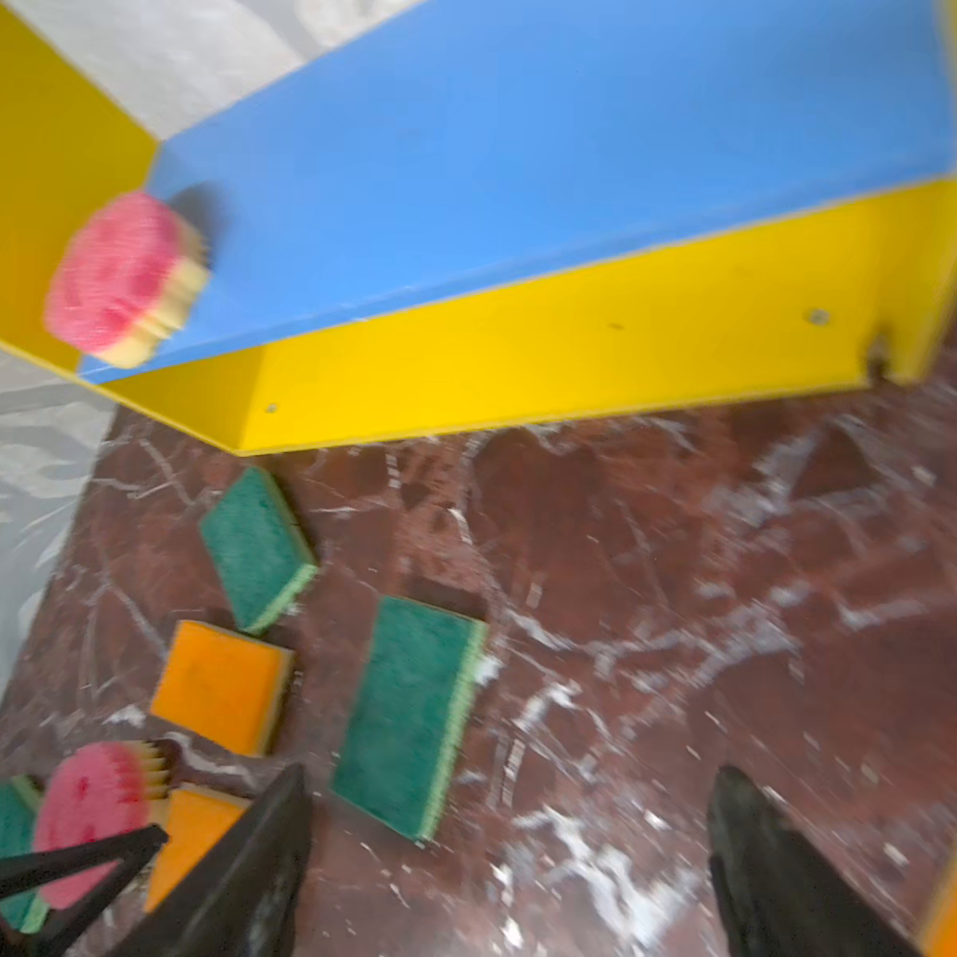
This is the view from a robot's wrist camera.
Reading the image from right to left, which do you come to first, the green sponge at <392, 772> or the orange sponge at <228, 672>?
the green sponge
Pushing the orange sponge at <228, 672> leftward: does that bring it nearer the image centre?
no
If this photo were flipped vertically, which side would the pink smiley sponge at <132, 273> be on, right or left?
left
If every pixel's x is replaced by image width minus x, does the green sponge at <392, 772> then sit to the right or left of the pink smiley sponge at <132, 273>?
left
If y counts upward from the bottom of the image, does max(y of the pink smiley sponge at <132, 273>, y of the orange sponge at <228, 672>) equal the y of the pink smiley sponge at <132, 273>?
yes
